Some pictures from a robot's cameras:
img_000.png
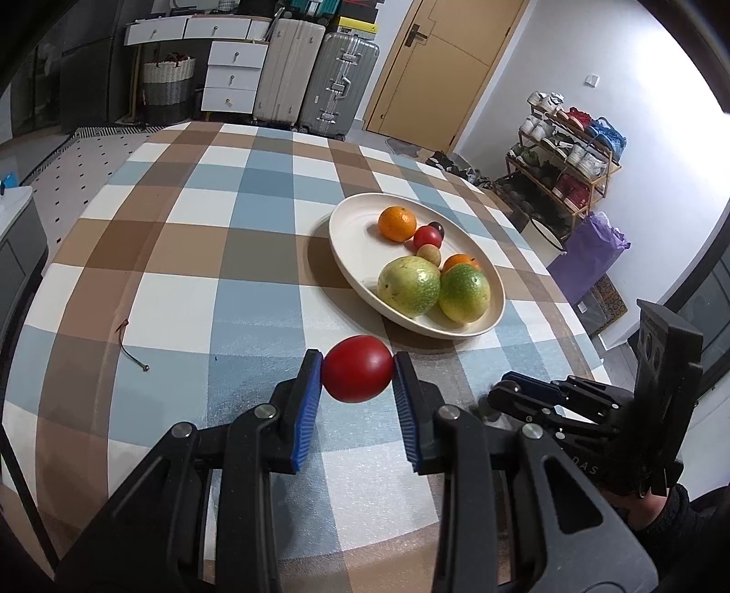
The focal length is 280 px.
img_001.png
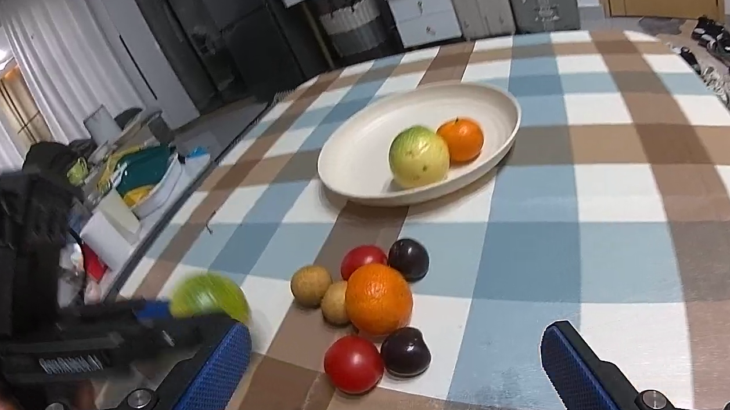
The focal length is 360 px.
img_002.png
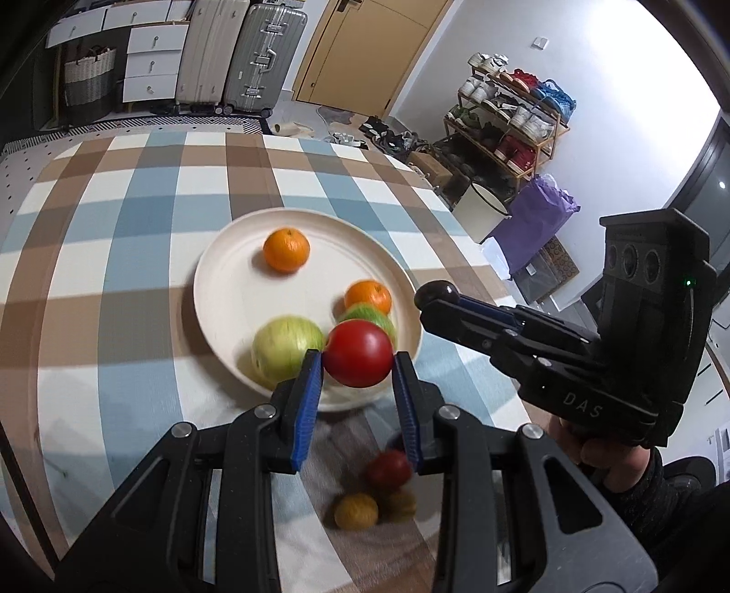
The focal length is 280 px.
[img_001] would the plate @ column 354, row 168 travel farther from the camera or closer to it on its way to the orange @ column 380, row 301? Closer.
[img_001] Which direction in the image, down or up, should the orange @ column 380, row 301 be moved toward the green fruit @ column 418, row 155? Up.
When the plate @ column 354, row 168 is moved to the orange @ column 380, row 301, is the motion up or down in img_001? Down.
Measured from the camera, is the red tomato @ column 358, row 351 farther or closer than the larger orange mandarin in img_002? Closer.
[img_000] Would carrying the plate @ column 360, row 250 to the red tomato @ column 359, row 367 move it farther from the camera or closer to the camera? Closer.
